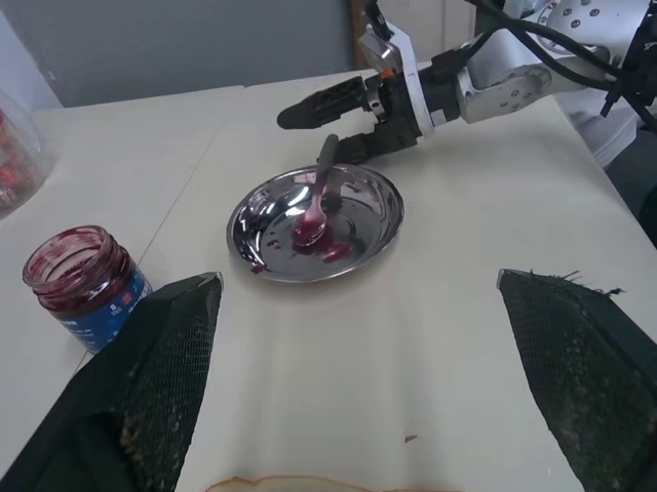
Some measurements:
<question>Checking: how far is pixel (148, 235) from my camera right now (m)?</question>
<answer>0.377 m.</answer>
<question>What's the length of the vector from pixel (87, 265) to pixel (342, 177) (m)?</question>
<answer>0.210 m.</answer>
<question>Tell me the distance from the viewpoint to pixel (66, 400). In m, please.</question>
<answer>0.058 m.</answer>
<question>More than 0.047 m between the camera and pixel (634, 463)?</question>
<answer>Yes.</answer>
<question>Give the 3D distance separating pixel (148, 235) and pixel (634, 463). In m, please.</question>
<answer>0.384 m.</answer>
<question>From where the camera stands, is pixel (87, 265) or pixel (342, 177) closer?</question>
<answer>Pixel (87, 265).</answer>
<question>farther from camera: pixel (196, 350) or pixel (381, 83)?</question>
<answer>Pixel (381, 83).</answer>
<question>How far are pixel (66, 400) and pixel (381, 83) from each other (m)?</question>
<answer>0.318 m.</answer>
